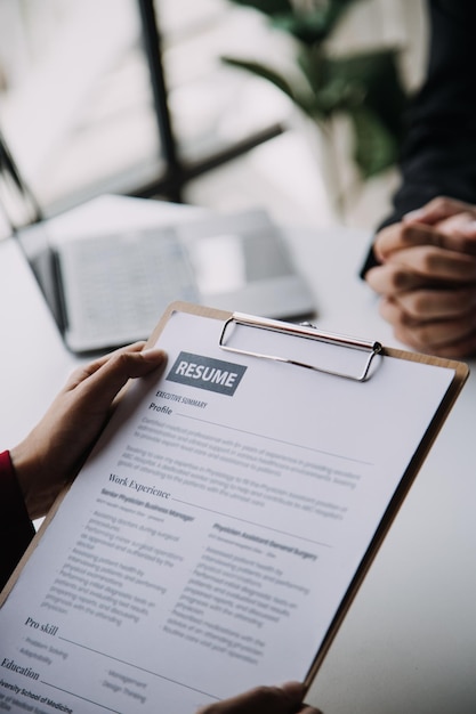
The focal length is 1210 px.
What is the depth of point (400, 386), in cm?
84.3
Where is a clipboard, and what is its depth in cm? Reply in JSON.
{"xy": [357, 374], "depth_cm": 85.4}
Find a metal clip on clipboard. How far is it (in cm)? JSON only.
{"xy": [300, 333], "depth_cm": 88.7}
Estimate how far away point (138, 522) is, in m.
0.843
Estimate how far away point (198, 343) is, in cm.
90.9
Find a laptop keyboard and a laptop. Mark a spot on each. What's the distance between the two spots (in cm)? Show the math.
Laptop keyboard: at (123, 284), depth ~ 123.7 cm
Laptop: at (163, 275), depth ~ 124.6 cm
Difference in the image plane ~ 4.1 cm
Depth difference = 124.6 - 123.7 = 0.9 cm
Distance = sqrt(difference in the image plane**2 + depth difference**2) = sqrt(4.1**2 + 0.9**2) = 4.2 cm
